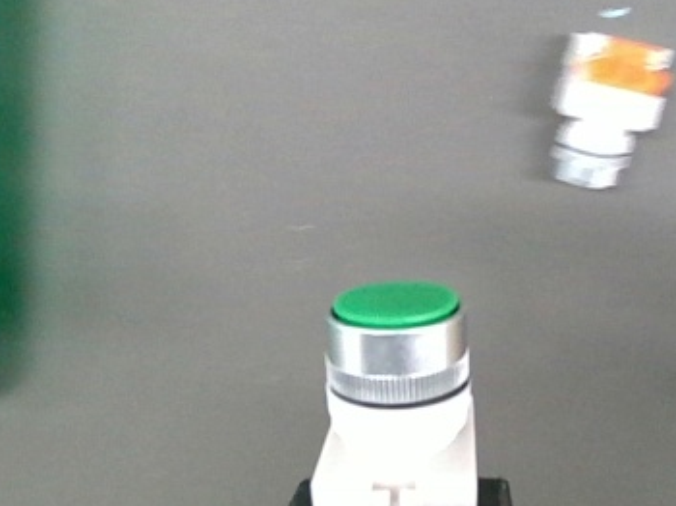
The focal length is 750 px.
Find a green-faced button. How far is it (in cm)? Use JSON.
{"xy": [400, 304], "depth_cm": 14.6}
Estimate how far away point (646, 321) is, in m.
0.38
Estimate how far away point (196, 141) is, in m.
0.35
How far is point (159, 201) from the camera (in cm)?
35.9
